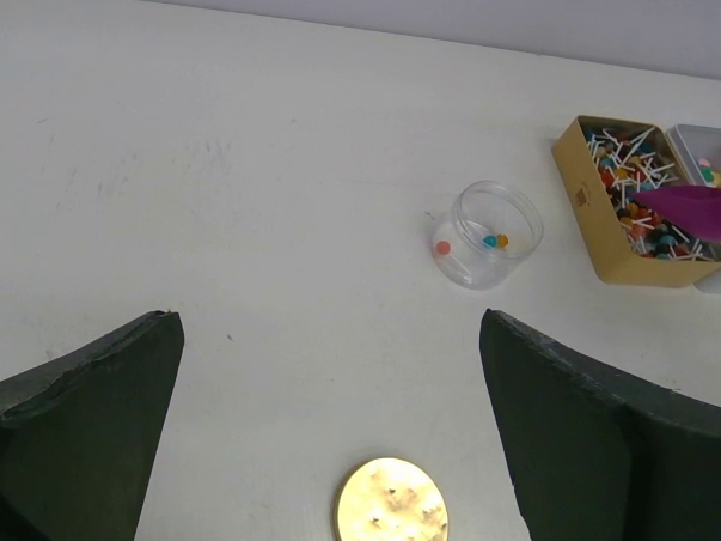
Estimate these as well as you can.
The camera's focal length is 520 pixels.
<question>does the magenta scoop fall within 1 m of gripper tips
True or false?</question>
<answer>true</answer>
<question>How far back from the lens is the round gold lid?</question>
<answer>0.370 m</answer>
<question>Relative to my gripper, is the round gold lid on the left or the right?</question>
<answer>right</answer>
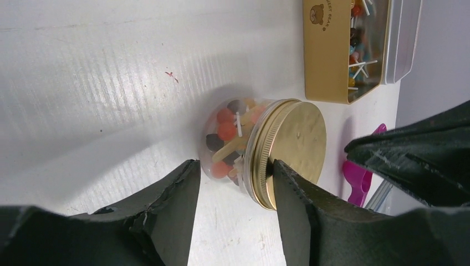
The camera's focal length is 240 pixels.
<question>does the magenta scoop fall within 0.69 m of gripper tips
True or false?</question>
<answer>true</answer>
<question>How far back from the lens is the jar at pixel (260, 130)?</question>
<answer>0.152 m</answer>
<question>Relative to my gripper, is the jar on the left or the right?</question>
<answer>right</answer>
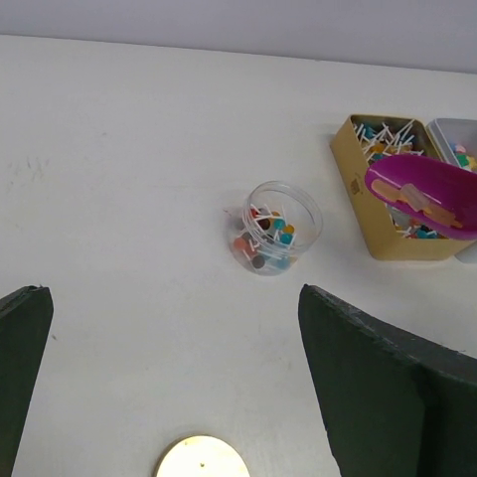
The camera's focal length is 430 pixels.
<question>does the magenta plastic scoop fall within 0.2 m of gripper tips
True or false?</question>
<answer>false</answer>
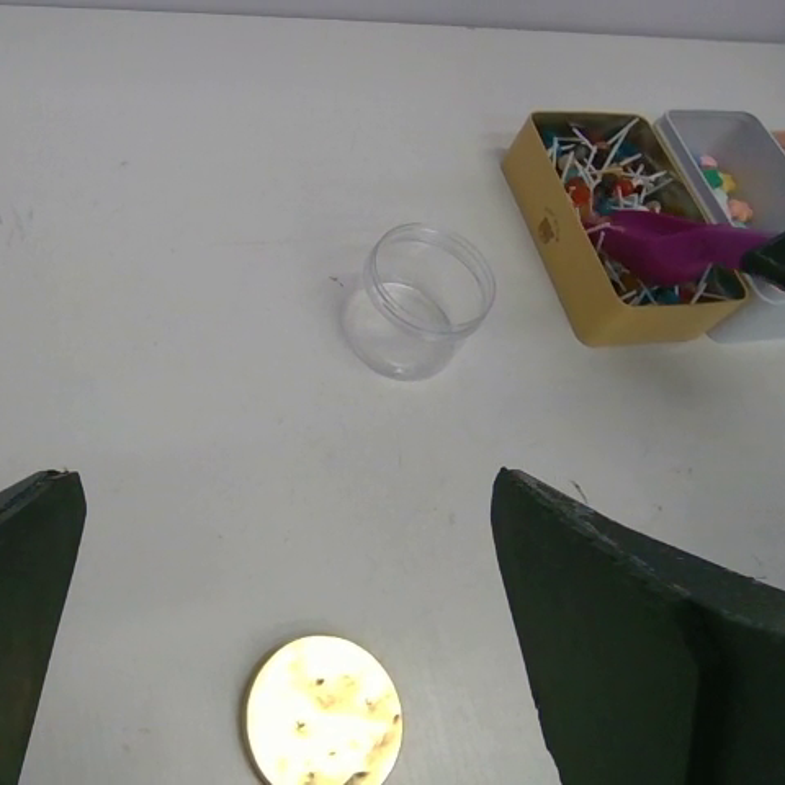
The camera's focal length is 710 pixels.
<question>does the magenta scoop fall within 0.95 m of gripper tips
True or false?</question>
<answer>true</answer>
